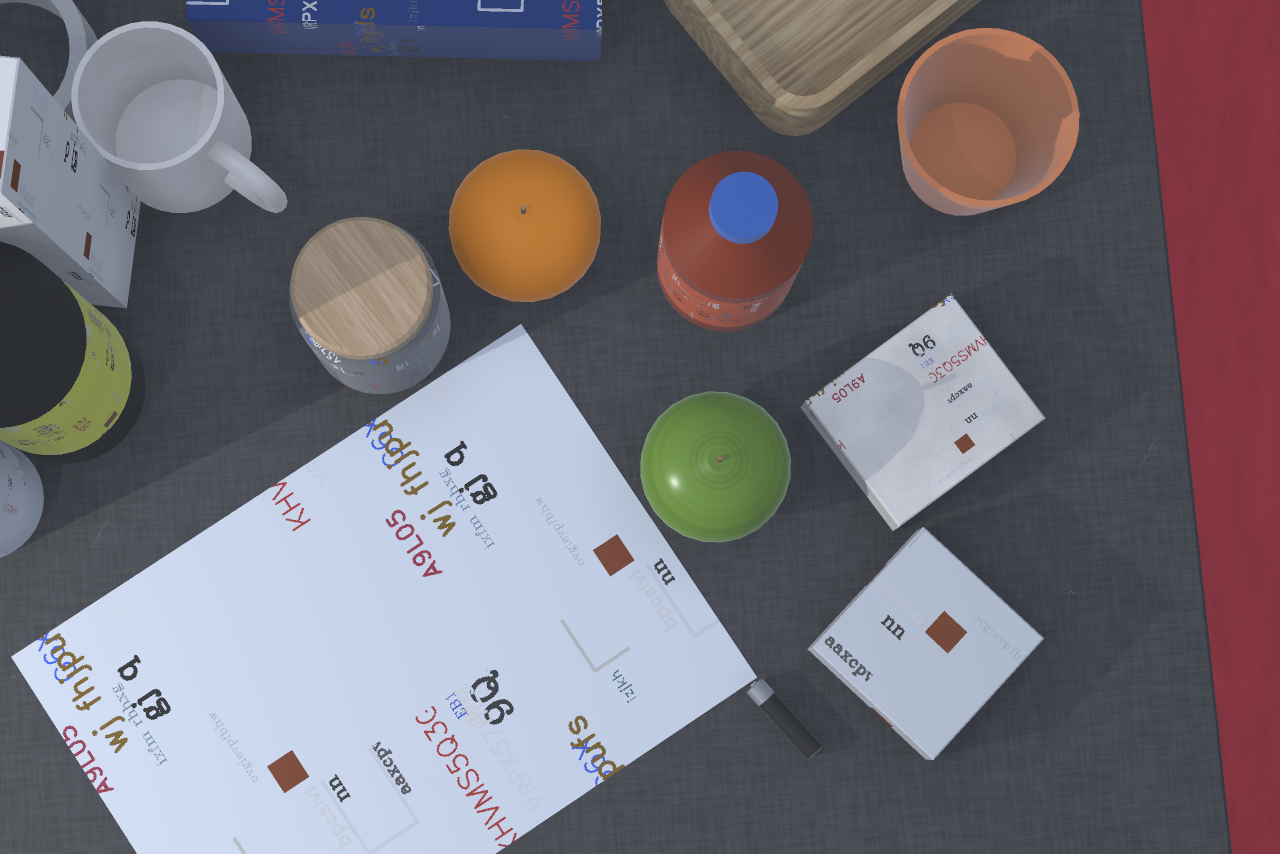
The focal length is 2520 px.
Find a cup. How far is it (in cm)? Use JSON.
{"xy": [985, 121], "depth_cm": 126.5}
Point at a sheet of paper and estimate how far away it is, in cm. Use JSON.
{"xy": [394, 640], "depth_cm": 123.2}
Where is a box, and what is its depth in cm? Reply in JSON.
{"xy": [922, 412], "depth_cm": 122.4}
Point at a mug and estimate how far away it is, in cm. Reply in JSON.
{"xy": [164, 114], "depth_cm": 125.5}
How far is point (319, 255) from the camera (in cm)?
113.2
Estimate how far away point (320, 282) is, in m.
1.131
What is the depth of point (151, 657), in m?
1.228
